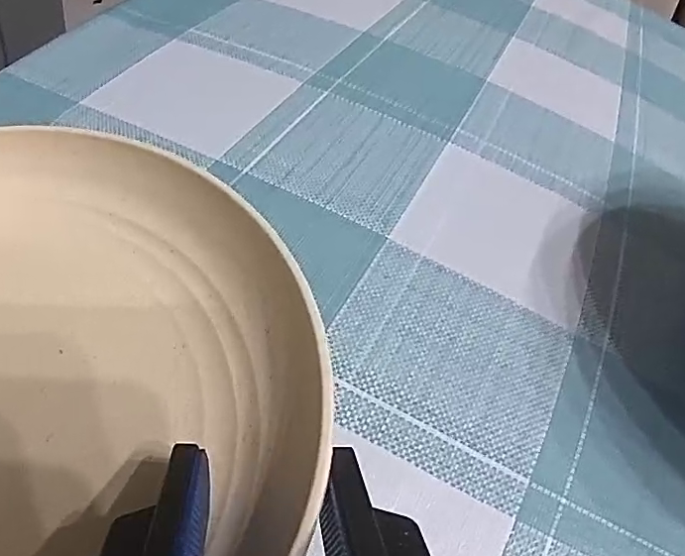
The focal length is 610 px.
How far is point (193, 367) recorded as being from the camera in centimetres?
13.7

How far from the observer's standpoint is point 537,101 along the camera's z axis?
0.931 ft

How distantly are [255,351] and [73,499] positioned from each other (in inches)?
2.05

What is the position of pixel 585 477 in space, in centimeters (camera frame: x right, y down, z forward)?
(7.0, 5.4, 15.5)

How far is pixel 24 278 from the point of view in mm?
149

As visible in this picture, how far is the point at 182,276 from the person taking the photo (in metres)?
0.151

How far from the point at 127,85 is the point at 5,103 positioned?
0.173 ft

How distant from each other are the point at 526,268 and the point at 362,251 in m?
0.058

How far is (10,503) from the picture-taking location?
0.358ft

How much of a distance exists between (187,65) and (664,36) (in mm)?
379

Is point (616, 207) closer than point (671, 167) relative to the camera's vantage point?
Yes

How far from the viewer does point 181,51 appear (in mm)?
258

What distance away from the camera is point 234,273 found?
146 mm

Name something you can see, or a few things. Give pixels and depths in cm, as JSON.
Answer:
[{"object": "tabletop", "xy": [482, 109], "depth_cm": 26.6}]

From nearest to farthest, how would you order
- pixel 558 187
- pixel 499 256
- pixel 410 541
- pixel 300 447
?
pixel 410 541
pixel 300 447
pixel 499 256
pixel 558 187

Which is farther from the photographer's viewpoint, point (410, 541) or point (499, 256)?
point (499, 256)

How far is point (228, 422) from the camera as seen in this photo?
12.6 centimetres

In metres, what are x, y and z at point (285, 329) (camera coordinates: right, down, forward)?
(-0.012, 0.011, 0.130)
